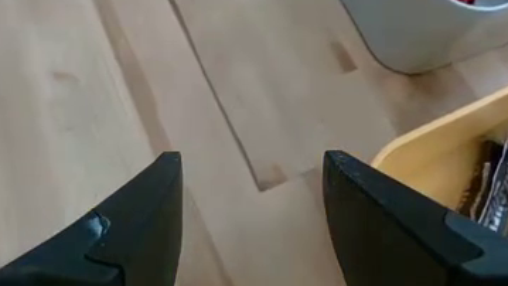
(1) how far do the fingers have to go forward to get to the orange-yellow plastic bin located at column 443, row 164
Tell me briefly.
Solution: 124 mm or so.
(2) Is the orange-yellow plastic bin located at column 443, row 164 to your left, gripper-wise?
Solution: Nope
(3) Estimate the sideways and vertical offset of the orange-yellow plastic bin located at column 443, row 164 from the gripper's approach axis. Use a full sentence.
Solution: The gripper should go 110 mm to the right and 65 mm down.
